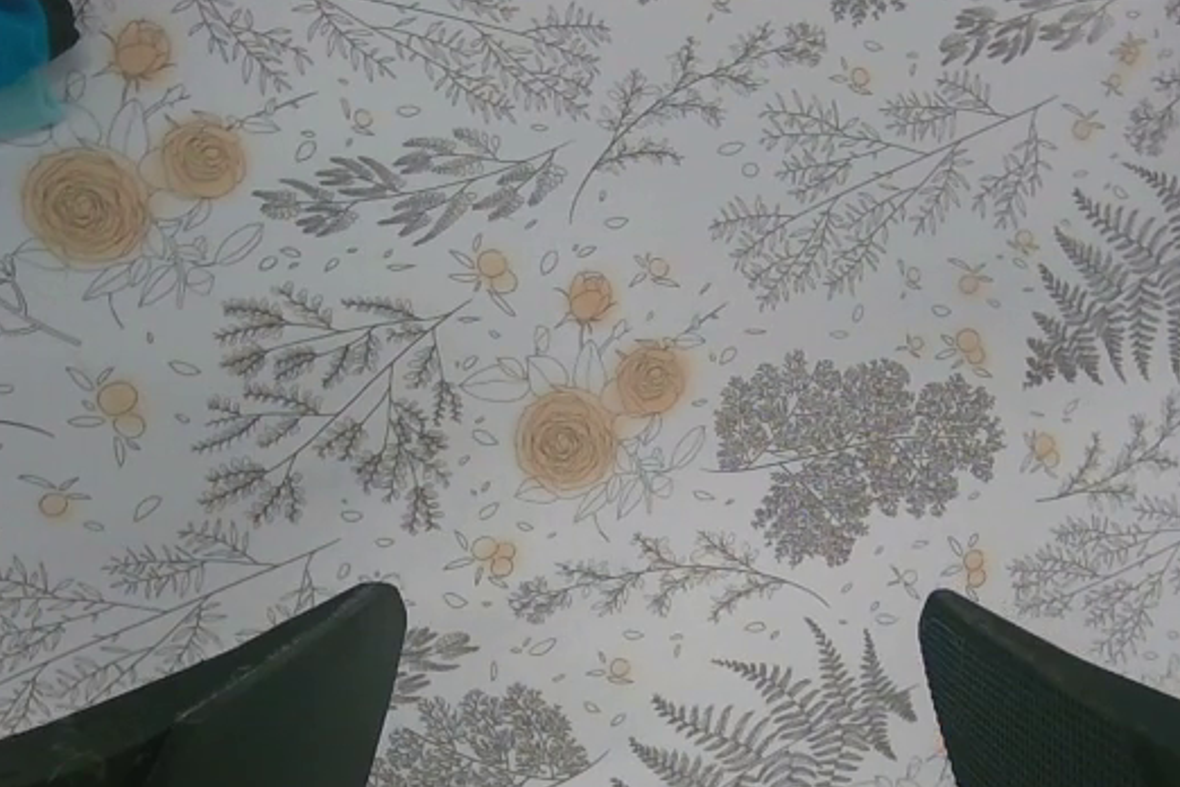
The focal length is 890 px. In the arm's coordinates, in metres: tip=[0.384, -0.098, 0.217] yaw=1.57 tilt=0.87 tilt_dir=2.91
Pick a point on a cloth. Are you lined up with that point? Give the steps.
Cloth: pixel (19, 107)
Spot straight below the gripper: (525, 523)
Error right in the image ≈ -0.168 m
Error up in the image ≈ 0.140 m
Image right, in the arm's axes = (cos(yaw), sin(yaw)) = (cos(1.57), sin(1.57)) = (0.001, 1.000)
Image up, in the arm's axes = (-sin(yaw), cos(yaw)) = (-1.000, 0.001)
Move = error right × image right + error up × image up = -0.168 × (0.001, 1.000) + 0.140 × (-1.000, 0.001) = (-0.140, -0.168) m
Goal = tip + move = (0.384, -0.098) + (-0.140, -0.168) = (0.244, -0.266) m
Distance to move = √((-0.140)² + (-0.168)²) = 0.219 m
Lined up (within 0.02 m)? 0.219 ≥ 0.02, so no
